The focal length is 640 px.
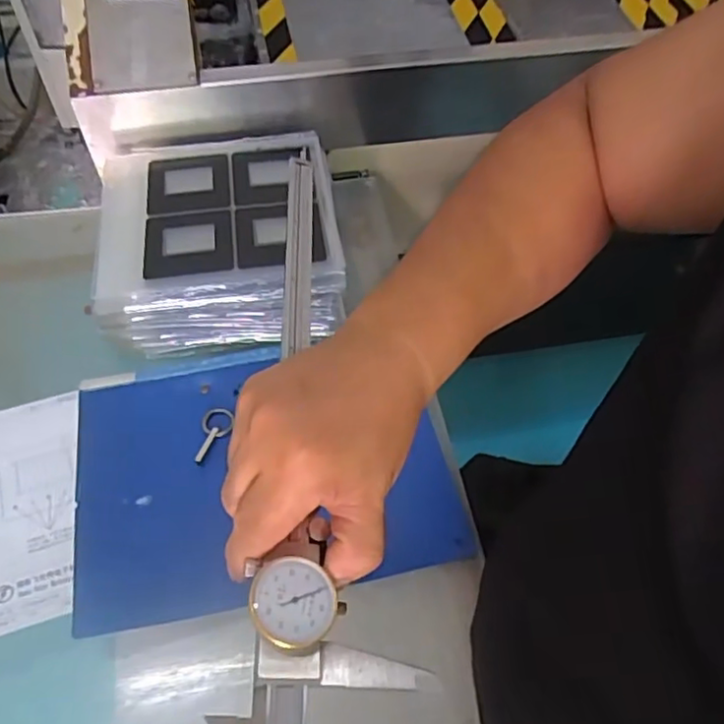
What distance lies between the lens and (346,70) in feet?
2.265

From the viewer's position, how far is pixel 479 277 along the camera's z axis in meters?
0.325

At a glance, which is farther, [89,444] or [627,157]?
[89,444]

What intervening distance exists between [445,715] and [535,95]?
65.4cm

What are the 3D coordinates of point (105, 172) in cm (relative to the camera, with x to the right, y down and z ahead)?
(-28.2, -20.9, 70.8)

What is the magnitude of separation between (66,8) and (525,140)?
1.842 feet

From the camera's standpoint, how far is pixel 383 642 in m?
0.492

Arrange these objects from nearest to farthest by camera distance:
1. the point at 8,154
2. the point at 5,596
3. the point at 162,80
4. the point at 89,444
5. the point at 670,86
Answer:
the point at 670,86 → the point at 5,596 → the point at 89,444 → the point at 162,80 → the point at 8,154

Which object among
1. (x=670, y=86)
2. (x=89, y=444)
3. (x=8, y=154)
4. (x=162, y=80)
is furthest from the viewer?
(x=8, y=154)

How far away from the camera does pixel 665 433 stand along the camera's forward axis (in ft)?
0.867

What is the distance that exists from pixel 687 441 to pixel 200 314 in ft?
1.500

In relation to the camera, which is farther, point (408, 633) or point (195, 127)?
point (195, 127)

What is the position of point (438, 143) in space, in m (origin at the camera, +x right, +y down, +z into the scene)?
(0.093, -0.266, 0.783)

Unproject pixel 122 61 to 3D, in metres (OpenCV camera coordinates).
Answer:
(-0.253, -0.317, 0.679)

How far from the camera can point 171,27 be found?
0.687m

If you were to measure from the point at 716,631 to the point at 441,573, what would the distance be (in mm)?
314

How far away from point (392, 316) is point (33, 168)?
198.6cm

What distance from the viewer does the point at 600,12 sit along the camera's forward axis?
3.343ft

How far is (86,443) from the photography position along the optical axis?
55.9 centimetres

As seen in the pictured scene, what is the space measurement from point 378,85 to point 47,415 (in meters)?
0.482

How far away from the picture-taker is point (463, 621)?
0.504 metres

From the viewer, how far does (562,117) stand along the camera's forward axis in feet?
1.172

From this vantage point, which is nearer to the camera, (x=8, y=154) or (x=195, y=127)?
(x=195, y=127)
